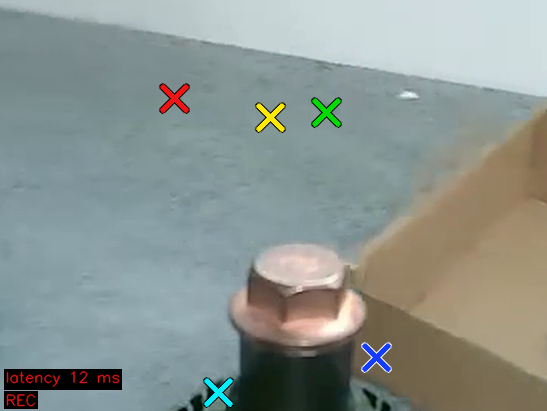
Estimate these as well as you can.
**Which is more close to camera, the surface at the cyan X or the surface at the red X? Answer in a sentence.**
The surface at the cyan X is closer to the camera.

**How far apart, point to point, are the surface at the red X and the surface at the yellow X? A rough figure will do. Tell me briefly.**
About 7 cm.

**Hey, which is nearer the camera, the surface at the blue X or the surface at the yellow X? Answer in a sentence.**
The nearer one is the surface at the blue X.

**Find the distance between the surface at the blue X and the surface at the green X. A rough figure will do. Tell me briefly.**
Looks like 23 cm.

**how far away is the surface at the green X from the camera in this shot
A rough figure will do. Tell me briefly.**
44 cm from the camera.

